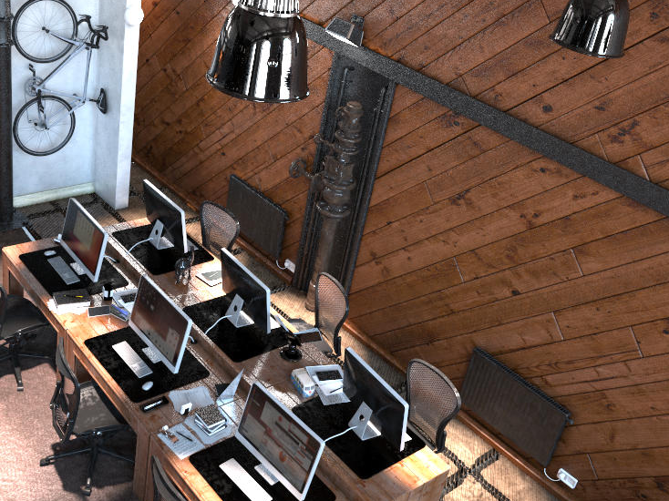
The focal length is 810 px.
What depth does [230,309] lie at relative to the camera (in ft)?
23.0

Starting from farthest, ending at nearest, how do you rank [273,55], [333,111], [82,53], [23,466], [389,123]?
[82,53] → [333,111] → [389,123] → [23,466] → [273,55]

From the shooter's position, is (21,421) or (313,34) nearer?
(21,421)

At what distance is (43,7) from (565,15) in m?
5.98

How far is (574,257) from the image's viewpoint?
6.40 m

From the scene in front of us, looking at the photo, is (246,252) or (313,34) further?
(246,252)

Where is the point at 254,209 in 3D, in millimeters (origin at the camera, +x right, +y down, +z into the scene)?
(-909, -463, 9185)

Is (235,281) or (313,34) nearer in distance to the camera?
(235,281)

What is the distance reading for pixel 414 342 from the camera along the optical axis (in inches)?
312

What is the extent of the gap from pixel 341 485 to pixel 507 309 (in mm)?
2275

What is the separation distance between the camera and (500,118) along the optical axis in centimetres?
653

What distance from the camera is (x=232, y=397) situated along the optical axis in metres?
6.24

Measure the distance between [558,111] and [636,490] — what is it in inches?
120

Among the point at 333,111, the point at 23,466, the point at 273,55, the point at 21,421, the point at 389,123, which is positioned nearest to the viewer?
the point at 273,55

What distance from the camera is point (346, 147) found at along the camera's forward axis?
25.5 ft

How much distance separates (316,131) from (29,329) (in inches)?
133

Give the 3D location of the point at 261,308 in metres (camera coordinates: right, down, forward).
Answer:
(-0.61, 0.48, 6.75)

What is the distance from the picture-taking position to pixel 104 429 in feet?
19.8

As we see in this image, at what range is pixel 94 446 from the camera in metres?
6.37

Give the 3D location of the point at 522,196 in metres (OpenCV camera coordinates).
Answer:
(1.53, -0.44, 6.61)

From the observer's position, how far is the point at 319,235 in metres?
8.79

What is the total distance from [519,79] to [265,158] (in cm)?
344

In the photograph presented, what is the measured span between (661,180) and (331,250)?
11.7 feet
